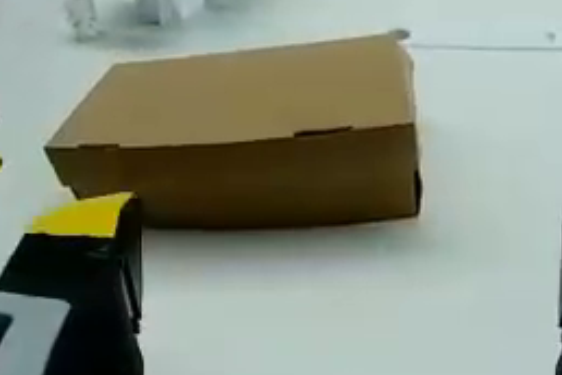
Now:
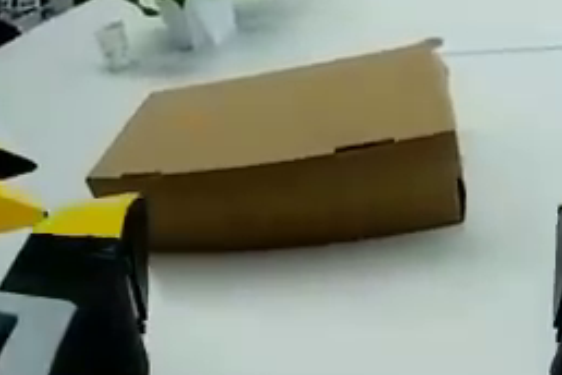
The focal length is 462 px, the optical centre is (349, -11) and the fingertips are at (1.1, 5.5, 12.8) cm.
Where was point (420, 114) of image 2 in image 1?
[383, 105]
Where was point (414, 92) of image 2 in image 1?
[379, 82]
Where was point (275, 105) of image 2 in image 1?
[237, 85]
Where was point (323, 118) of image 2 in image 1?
[286, 102]
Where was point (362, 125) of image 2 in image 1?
[325, 111]
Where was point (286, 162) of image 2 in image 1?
[245, 143]
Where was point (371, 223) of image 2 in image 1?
[327, 211]
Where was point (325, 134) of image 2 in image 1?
[287, 117]
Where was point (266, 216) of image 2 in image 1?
[223, 197]
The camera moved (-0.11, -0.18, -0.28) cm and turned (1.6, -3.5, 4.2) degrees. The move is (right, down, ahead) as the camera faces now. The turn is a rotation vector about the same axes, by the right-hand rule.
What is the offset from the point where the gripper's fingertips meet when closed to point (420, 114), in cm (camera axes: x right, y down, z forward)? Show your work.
Match in image 1: (383, 105)
Lens distortion: small
Without the rotation = (383, 105) rotated by (-1.6, 3.5, -4.2) degrees = (421, 116)
Parallax in y = 116 - 114 = 2 px, too small to triangulate
Estimated depth ≈ 31.4 cm
Right of the camera ≈ 5.0 cm
Down from the camera ≈ 8.8 cm
From the fingertips = (right, down, depth) - fingertips = (5.0, 8.8, 31.4) - (1.1, 5.5, 12.8) = (3.9, 3.3, 18.6) cm
Between the fingers? no
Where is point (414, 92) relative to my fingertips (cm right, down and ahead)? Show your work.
Match in image 1: (379, 82)
Lens distortion: small
Without the rotation = (379, 82) rotated by (-1.6, 3.5, -4.2) degrees = (415, 93)
Parallax in x = 415 - 414 = 1 px, too small to triangulate
Estimated depth ≈ 34.6 cm
Right of the camera ≈ 5.0 cm
Down from the camera ≈ 7.9 cm
From the fingertips = (right, down, depth) - fingertips = (5.0, 7.9, 34.6) - (1.1, 5.5, 12.8) = (3.9, 2.4, 21.8) cm
Between the fingers? no
